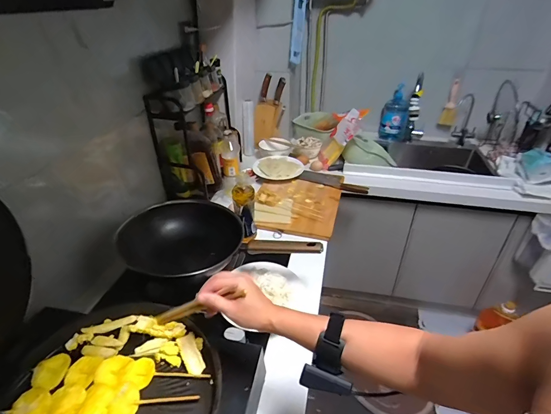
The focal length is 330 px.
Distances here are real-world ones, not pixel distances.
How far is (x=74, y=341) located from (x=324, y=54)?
5.138 feet

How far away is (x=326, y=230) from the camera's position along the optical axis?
104.0cm

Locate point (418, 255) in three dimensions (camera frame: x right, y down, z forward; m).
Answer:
(0.651, 0.222, 1.486)

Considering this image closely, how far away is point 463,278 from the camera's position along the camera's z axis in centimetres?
147.3

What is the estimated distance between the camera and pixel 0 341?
509 mm

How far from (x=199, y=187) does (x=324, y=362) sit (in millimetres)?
883

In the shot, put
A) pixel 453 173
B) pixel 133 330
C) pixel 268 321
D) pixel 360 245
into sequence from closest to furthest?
pixel 268 321 < pixel 133 330 < pixel 453 173 < pixel 360 245

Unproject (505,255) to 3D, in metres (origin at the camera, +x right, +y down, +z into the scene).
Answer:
(0.952, 0.200, 1.354)

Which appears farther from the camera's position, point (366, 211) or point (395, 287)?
point (395, 287)

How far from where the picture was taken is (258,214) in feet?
3.54

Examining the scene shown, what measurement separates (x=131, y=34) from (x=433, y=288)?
5.420ft

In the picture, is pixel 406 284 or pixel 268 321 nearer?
pixel 268 321

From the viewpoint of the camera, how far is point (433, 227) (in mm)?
1376

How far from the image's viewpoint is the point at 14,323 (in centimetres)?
53.3

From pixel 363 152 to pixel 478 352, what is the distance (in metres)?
1.12

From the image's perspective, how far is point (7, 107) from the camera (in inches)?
28.55

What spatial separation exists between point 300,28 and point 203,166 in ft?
2.36

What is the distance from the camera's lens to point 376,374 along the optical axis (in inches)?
16.53

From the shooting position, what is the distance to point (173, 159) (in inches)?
42.95

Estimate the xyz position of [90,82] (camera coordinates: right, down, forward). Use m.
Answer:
(-0.444, -0.298, 0.786)

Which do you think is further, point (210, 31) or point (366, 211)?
point (366, 211)

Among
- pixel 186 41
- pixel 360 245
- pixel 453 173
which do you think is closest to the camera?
pixel 186 41

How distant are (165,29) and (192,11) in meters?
0.12
